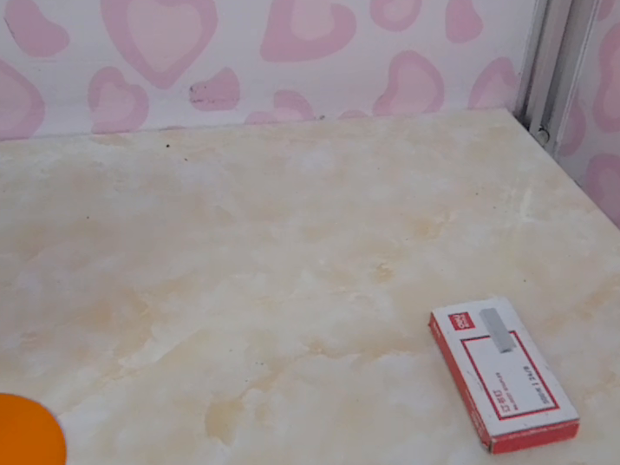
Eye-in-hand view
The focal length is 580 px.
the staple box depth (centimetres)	24.6
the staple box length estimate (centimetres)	7.1
